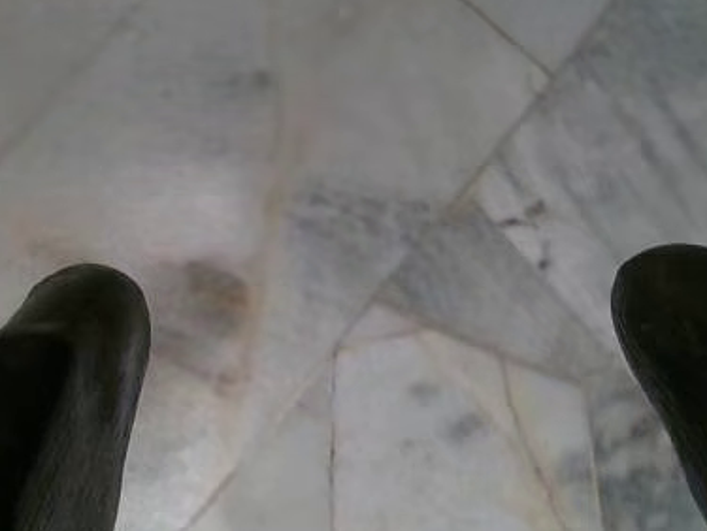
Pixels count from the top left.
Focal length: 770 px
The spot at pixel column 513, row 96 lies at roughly 668 millimeters from the camera.
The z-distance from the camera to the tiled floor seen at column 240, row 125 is 620 millimeters.
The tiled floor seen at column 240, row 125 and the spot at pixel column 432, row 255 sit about 195 millimeters from each other.
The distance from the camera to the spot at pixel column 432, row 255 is 653 millimeters.
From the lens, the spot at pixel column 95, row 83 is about 595 millimeters away.
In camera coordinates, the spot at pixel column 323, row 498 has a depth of 635 millimeters.
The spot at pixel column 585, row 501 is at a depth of 681 millimeters.
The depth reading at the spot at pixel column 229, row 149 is 618 millimeters.
